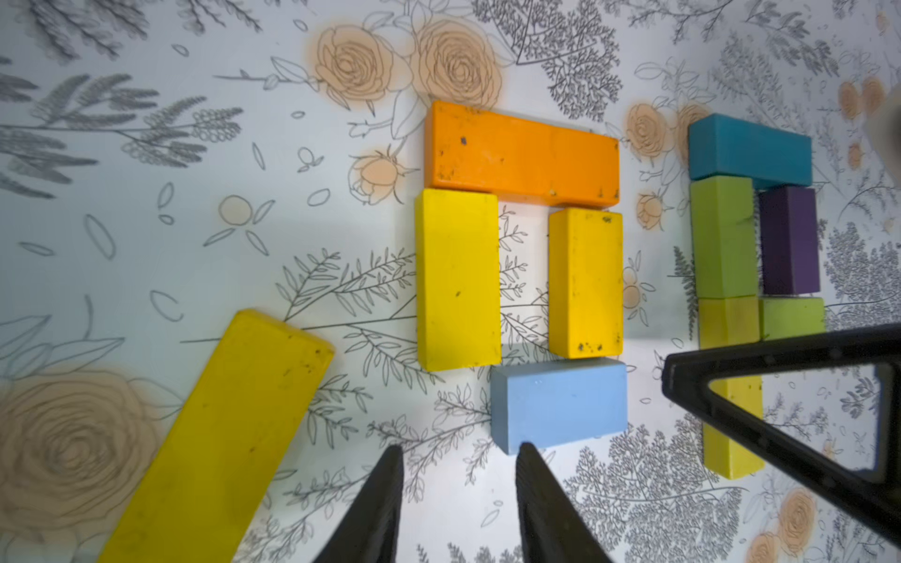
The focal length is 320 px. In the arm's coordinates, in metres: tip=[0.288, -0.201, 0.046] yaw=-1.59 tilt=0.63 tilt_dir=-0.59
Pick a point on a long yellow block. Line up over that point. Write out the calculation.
Long yellow block: at (189, 513)
Going straight down, the gripper lands at: (426, 421)
Offset right in the picture ≈ -0.071 m
Offset up in the picture ≈ -0.009 m
Picture right, in the arm's axes = (cos(yaw), sin(yaw)) = (cos(-1.59), sin(-1.59)) = (-0.019, -1.000)
Picture up, in the arm's axes = (-sin(yaw), cos(yaw)) = (1.000, -0.019)
Move = offset right × picture right + offset up × picture up = -0.071 × (-0.019, -1.000) + (-0.009) × (1.000, -0.019) = (-0.008, 0.071) m
Target = tip + move = (0.288, -0.201) + (-0.008, 0.071) = (0.280, -0.130) m
Length of the move = √((-0.008)² + 0.071²) = 0.071 m
Already lined up (within 0.02 m)? 0.071 ≥ 0.02, so no
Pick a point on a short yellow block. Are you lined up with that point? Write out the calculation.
Short yellow block: at (458, 256)
Going straight down, the gripper lands at: (426, 421)
Offset right in the picture ≈ 0.008 m
Offset up in the picture ≈ 0.059 m
Picture right, in the arm's axes = (cos(yaw), sin(yaw)) = (cos(-1.59), sin(-1.59)) = (-0.019, -1.000)
Picture up, in the arm's axes = (-sin(yaw), cos(yaw)) = (1.000, -0.019)
Move = offset right × picture right + offset up × picture up = 0.008 × (-0.019, -1.000) + 0.059 × (1.000, -0.019) = (0.059, -0.009) m
Target = tip + move = (0.288, -0.201) + (0.059, -0.009) = (0.347, -0.210) m
Length of the move = √(0.059² + (-0.009)²) = 0.060 m
Lined up (within 0.02 m)? 0.060 ≥ 0.02, so no
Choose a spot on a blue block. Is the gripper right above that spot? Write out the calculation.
Blue block: at (558, 403)
Going straight down, the gripper lands at: (426, 421)
Offset right in the picture ≈ 0.052 m
Offset up in the picture ≈ 0.005 m
Picture right, in the arm's axes = (cos(yaw), sin(yaw)) = (cos(-1.59), sin(-1.59)) = (-0.019, -1.000)
Picture up, in the arm's axes = (-sin(yaw), cos(yaw)) = (1.000, -0.019)
Move = offset right × picture right + offset up × picture up = 0.052 × (-0.019, -1.000) + 0.005 × (1.000, -0.019) = (0.004, -0.052) m
Target = tip + move = (0.288, -0.201) + (0.004, -0.052) = (0.292, -0.253) m
Length of the move = √(0.004² + (-0.052)²) = 0.052 m
Lined up (within 0.02 m)? 0.052 ≥ 0.02, so no
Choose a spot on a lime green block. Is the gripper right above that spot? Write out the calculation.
Lime green block: at (721, 194)
Going straight down, the gripper lands at: (426, 421)
Offset right in the picture ≈ 0.153 m
Offset up in the picture ≈ 0.095 m
Picture right, in the arm's axes = (cos(yaw), sin(yaw)) = (cos(-1.59), sin(-1.59)) = (-0.019, -1.000)
Picture up, in the arm's axes = (-sin(yaw), cos(yaw)) = (1.000, -0.019)
Move = offset right × picture right + offset up × picture up = 0.153 × (-0.019, -1.000) + 0.095 × (1.000, -0.019) = (0.092, -0.155) m
Target = tip + move = (0.288, -0.201) + (0.092, -0.155) = (0.380, -0.356) m
Length of the move = √(0.092² + (-0.155)²) = 0.180 m
Lined up (within 0.02 m)? 0.180 ≥ 0.02, so no
